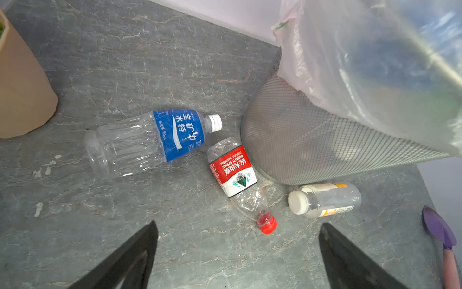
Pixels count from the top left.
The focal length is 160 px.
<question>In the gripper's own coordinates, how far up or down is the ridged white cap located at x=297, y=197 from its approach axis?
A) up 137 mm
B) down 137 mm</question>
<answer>B</answer>
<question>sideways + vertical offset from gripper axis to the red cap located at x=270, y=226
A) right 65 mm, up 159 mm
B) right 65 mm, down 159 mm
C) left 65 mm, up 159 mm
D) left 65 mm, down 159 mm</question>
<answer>B</answer>
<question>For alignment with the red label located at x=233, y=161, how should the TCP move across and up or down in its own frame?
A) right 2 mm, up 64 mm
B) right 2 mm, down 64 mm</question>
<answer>B</answer>
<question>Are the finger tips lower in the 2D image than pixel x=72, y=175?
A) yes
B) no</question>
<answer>A</answer>
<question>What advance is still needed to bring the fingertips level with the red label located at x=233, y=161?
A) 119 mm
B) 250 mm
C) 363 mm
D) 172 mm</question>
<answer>D</answer>
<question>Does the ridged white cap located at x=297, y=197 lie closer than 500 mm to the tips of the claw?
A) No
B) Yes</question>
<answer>B</answer>
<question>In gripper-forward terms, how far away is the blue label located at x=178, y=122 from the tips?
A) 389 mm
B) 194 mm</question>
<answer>B</answer>
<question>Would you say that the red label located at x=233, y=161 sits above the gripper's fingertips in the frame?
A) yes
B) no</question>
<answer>A</answer>
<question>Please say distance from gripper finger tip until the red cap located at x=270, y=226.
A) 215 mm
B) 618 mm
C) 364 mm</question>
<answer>A</answer>
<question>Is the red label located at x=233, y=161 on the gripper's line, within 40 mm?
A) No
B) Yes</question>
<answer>A</answer>
